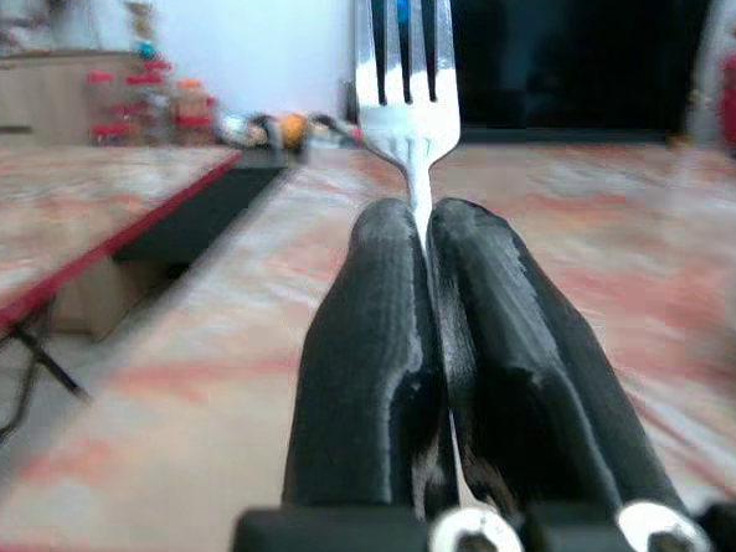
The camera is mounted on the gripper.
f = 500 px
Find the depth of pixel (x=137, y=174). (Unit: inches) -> 35.9in.
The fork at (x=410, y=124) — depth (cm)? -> 11.5cm.
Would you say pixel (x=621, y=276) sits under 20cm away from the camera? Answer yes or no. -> No.
